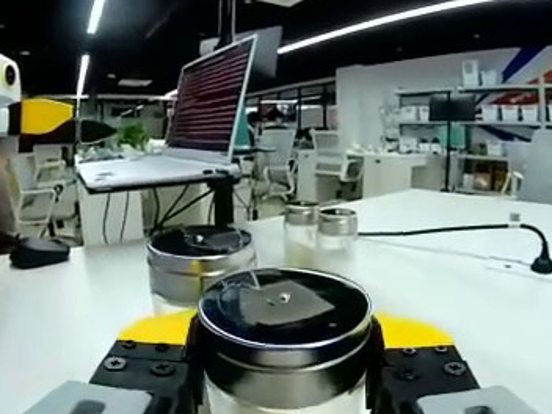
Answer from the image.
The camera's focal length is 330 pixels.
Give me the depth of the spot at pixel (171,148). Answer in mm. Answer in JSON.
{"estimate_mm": 770}
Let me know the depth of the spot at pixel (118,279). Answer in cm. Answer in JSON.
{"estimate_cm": 37.6}
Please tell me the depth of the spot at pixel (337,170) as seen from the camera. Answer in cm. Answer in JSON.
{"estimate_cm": 366.0}
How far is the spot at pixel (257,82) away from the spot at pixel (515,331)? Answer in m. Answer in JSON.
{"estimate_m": 1.779}
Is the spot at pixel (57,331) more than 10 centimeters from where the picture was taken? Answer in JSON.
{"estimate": true}
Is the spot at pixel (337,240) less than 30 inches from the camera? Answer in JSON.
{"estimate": true}
